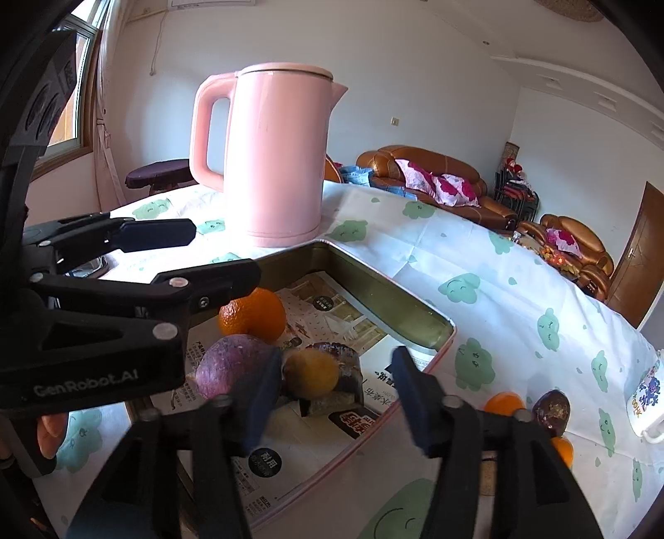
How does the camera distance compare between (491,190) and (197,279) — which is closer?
(197,279)

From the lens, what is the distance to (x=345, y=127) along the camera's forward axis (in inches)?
88.07

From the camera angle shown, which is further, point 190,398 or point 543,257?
point 543,257

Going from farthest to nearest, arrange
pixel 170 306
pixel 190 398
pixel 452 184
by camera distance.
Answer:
pixel 452 184
pixel 190 398
pixel 170 306

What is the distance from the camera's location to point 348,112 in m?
2.145

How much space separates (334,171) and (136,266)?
111.1cm

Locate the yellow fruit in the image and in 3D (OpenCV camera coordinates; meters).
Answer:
[310, 373], at (-0.012, 0.043, 0.118)

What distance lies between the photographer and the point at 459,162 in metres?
2.769

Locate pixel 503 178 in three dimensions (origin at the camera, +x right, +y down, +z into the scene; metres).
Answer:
(2.642, -1.677, 3.099)

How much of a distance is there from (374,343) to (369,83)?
2816 millimetres

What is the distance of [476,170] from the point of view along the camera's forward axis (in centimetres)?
322.0

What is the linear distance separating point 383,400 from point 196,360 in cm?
13.5

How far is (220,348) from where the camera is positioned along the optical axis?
122 mm

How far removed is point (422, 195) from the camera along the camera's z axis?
1.993 meters

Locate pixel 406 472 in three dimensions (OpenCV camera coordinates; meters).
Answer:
(0.043, 0.113, 0.119)

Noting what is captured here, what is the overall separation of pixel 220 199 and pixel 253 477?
1.344 feet

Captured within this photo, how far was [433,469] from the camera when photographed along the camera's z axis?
121 mm

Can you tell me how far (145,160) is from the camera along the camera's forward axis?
1601mm
